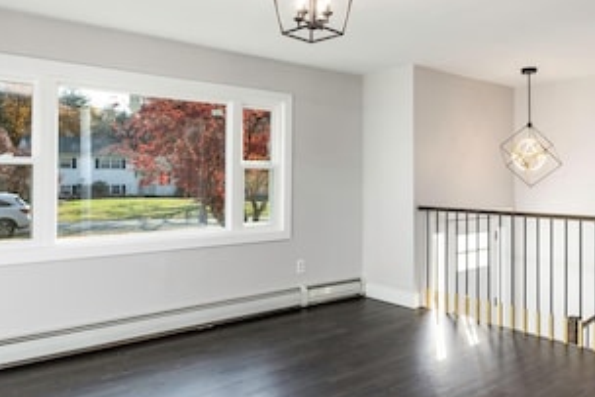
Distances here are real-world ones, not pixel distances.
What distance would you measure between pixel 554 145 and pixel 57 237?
17.4 ft

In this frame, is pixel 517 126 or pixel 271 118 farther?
pixel 517 126

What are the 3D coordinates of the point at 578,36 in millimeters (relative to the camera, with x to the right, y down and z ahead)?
(2290, -1324, 4306)

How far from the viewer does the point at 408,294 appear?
5.59 metres

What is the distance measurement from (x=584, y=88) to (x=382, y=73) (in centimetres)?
235

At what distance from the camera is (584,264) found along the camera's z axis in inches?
242

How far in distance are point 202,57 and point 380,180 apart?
2.24 meters

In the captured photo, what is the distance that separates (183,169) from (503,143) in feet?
12.9

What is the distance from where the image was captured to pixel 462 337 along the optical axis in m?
4.53

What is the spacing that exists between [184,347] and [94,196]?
1.37m

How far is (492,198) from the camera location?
644 centimetres

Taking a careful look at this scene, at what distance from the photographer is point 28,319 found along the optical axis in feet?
13.5

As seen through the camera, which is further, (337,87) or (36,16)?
(337,87)

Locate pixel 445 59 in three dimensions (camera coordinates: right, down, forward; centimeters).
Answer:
(145, -136, 525)

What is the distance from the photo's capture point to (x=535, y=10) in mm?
3685

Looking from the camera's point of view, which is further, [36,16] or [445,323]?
[445,323]

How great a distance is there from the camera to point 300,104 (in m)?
5.56

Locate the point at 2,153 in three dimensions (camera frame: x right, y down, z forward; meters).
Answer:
(-2.05, -0.32, 4.03)

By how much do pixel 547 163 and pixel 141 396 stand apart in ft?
16.9

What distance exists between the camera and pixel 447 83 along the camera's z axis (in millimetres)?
5881

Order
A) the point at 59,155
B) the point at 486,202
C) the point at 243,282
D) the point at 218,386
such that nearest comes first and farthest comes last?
the point at 218,386 < the point at 59,155 < the point at 243,282 < the point at 486,202

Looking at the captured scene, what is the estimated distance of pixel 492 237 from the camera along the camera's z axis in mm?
6266

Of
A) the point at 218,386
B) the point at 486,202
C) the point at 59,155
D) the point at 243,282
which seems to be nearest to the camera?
the point at 218,386
